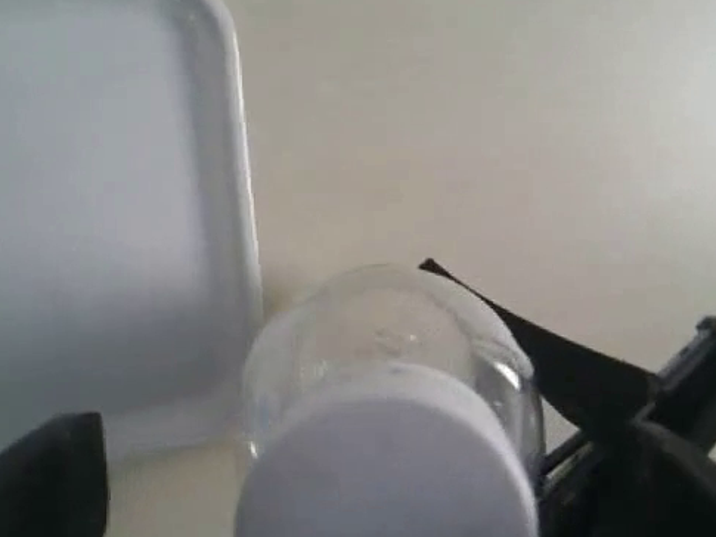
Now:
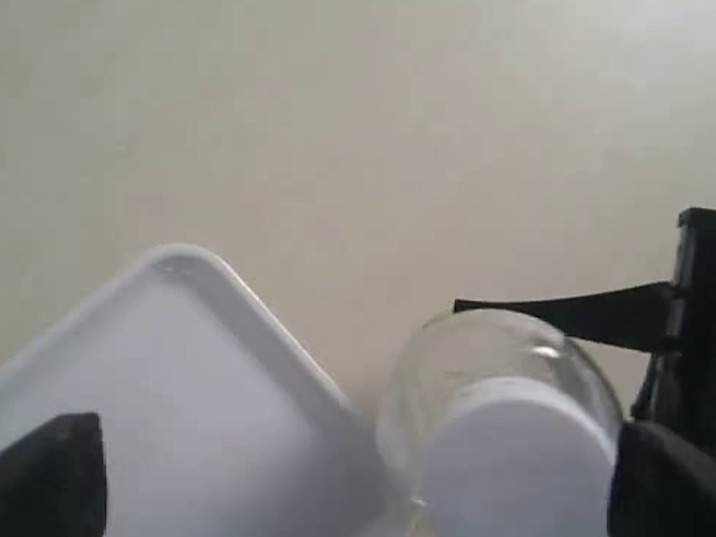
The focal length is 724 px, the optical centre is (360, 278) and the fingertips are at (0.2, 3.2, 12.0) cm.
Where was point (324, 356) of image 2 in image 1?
[264, 224]
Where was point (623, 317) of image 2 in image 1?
[593, 385]
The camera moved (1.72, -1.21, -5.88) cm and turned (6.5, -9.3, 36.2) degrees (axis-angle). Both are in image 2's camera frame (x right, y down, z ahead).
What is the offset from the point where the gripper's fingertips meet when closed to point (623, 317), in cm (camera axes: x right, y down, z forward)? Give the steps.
In image 1: (593, 385)
Lens distortion: small
With the camera's turn undone = (593, 385) rotated by (-6.5, 9.3, -36.2) degrees = (774, 264)
Shift in x = 774 - 623 = 151 px
Pixels from centre = 774 - 360 = 414 px
Depth = (focal length * move right - pixels from centre * move ahead) / shift = (724 * 1.72 - 414 * (-5.88)) / 151 = (1245.28 - (-2434.32)) / 151 = 3679.6 / 151 = 24.4 cm
Right of the camera = (x - centre x) * depth / focal length = (623 - 360) * 24.4 / 724 = 8.9 cm
Down from the camera = (y - centre y) * depth / focal length = (317 - 278) * 24.4 / 724 = 1.3 cm
From the fingertips = (right, down, depth) - fingertips = (8.9, 1.3, 24.4) - (0.2, 3.2, 12.0) = (8.7, -1.9, 12.4) cm
Between the fingers? no
